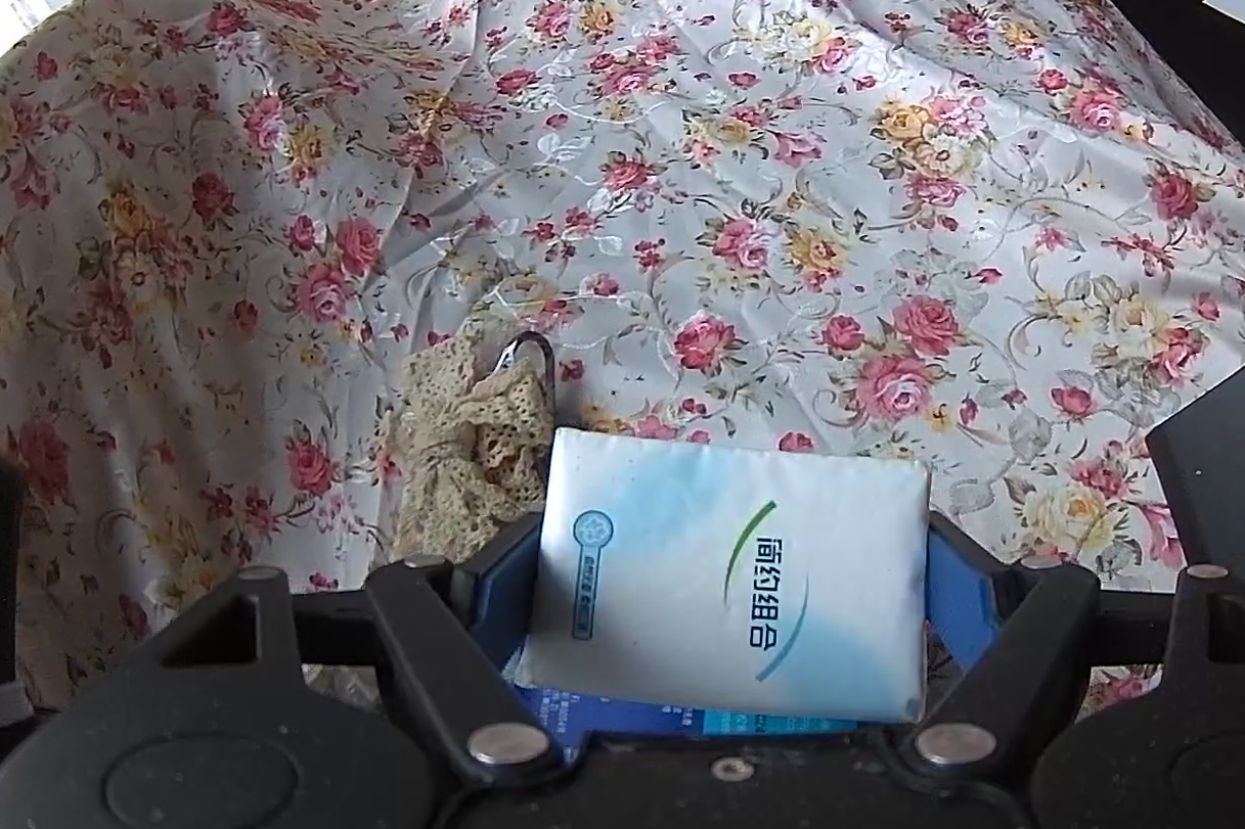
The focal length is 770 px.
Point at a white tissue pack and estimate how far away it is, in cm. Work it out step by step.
Location: (708, 577)
Edges: (540, 559), (923, 596)
Size in the image = √((923 − 540)² + (596 − 559)²) = 385 px
Physical size ≈ 6.2 cm
Depth = focal length × physical size / size in the image = 770 × 6.2 / 385 = 12.4 cm
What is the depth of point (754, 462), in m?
0.124
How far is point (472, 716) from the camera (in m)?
0.058
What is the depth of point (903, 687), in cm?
11.0
